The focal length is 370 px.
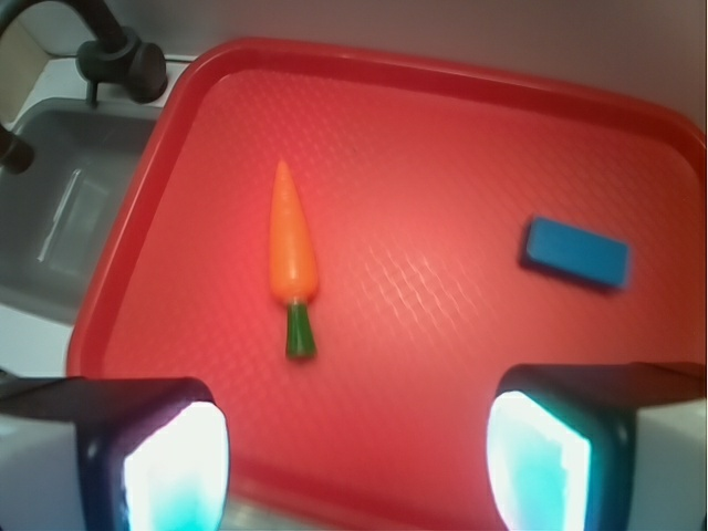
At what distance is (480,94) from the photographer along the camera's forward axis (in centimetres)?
25.3

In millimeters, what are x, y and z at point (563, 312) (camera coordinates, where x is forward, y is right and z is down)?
(218, 139, 26)

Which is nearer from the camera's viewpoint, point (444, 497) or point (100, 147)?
point (444, 497)

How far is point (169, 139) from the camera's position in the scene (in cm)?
25.4

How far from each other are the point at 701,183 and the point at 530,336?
0.584ft

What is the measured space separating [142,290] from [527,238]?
0.249m

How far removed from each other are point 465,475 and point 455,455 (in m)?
0.012

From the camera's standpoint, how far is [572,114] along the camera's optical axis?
24.6 centimetres

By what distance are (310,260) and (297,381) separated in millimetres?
73

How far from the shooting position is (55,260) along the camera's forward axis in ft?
0.829

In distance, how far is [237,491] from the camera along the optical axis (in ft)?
0.633

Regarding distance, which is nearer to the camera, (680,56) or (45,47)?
(680,56)

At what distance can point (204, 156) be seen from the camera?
25.9 cm

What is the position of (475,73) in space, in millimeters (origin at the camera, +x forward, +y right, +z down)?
(246, 97, -137)

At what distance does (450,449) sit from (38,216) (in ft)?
1.085

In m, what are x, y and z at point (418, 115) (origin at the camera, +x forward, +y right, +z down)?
(0.257, 0.059, -0.111)

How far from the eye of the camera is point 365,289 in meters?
0.229

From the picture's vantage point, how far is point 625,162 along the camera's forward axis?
0.788ft

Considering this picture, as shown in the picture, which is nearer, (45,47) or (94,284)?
(94,284)

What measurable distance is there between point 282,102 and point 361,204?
0.329ft

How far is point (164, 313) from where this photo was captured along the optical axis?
0.233m
